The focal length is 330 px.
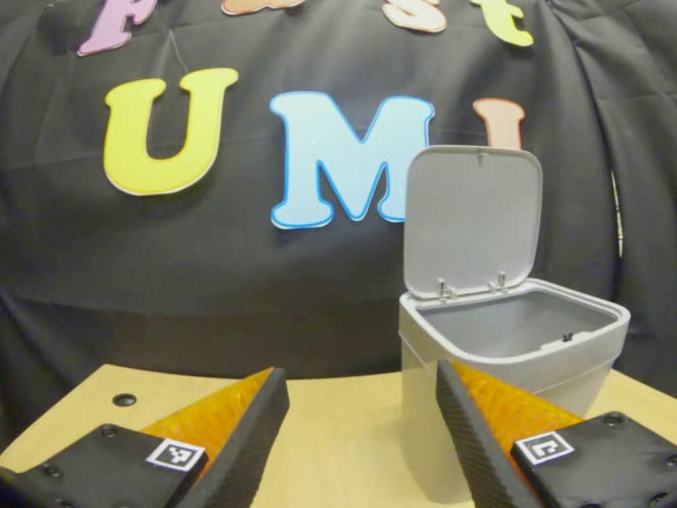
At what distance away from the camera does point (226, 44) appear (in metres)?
0.671

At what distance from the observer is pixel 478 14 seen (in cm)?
75.2

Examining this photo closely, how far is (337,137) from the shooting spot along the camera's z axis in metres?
0.735

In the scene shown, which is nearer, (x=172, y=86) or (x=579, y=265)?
(x=172, y=86)

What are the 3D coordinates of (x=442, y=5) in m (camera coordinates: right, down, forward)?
(0.339, -0.933, 0.731)

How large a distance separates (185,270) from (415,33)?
98.9 centimetres

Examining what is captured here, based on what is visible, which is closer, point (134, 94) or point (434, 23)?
point (134, 94)

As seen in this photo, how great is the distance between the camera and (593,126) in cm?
78.9

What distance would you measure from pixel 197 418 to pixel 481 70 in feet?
3.618

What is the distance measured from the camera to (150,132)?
0.675 m

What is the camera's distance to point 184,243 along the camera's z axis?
0.720 metres

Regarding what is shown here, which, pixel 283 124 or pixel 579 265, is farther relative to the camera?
pixel 579 265

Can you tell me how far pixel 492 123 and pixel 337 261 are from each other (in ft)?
2.093

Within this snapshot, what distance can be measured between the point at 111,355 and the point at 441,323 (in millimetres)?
884

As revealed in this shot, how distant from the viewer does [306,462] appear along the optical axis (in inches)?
17.49

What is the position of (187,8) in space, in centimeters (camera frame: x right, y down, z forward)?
(-48.0, -83.0, 62.8)

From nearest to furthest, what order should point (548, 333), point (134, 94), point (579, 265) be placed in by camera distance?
point (548, 333)
point (134, 94)
point (579, 265)

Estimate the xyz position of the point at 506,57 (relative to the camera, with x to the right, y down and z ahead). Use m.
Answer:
(0.562, -0.741, 0.788)

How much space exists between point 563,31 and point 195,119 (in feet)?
4.729

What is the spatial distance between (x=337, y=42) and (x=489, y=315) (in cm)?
84.3

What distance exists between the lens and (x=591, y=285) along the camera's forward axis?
32.58 inches

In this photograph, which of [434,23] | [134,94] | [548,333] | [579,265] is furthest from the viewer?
[579,265]

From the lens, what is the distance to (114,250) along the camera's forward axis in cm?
69.3
